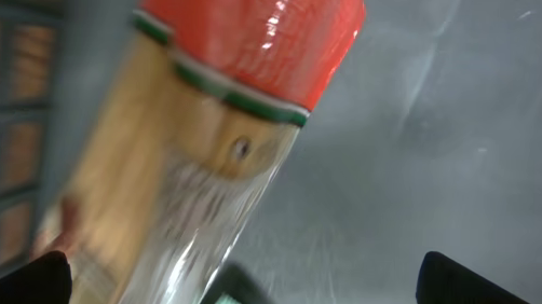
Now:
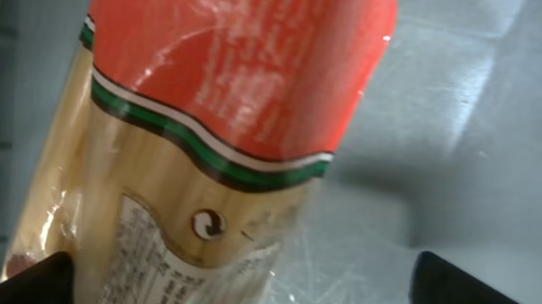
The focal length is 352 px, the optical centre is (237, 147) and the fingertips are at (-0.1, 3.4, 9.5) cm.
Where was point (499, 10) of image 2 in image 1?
[436, 18]
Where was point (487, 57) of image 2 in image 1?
[429, 51]
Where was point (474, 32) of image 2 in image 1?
[419, 33]
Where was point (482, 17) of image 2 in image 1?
[425, 22]
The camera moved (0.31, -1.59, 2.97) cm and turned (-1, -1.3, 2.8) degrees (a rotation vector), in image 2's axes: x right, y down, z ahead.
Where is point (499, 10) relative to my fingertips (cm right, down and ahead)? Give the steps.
Match in image 1: (436, 18)
Lens distortion: small
Without the rotation = (436, 18) rotated by (1, 1.3, -2.8) degrees = (441, -1)
Shift in x = 441 - 499 = -58 px
Pixels from centre = 441 - 237 = 204 px
Depth = (focal length × move right - pixels from centre × move ahead) / shift = (352 × 0.31 - 204 × 2.97) / (-58) = (109.12 - 605.88) / (-58) = -496.76 / (-58) = 8.6 cm
Right of the camera = (x - centre x) × depth / focal length = (499 - 237) × 8.6 / 352 = 6.4 cm
Down from the camera = (y - centre y) × depth / focal length = (10 - 147) × 8.6 / 352 = -3.3 cm
From the fingertips = (right, down, depth) - fingertips = (6.4, -3.3, 8.6) - (-0.1, 3.4, 9.5) = (6.5, -6.7, -0.9) cm
Between the fingers? no
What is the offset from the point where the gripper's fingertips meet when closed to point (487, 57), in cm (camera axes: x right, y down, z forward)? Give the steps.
Match in image 1: (429, 51)
Lens distortion: small
Without the rotation = (429, 51) rotated by (1, 1.3, -2.8) degrees = (435, 33)
Shift in x = 435 - 487 = -52 px
Pixels from centre = 435 - 237 = 198 px
Depth = (focal length × move right - pixels from centre × move ahead) / shift = (352 × 0.31 - 198 × 2.97) / (-52) = (109.12 - 588.06) / (-52) = -478.94 / (-52) = 9.2 cm
Right of the camera = (x - centre x) × depth / focal length = (487 - 237) × 9.2 / 352 = 6.5 cm
Down from the camera = (y - centre y) × depth / focal length = (57 - 147) × 9.2 / 352 = -2.4 cm
From the fingertips = (right, down, depth) - fingertips = (6.5, -2.4, 9.2) - (-0.1, 3.4, 9.5) = (6.6, -5.8, -0.3) cm
Between the fingers? no
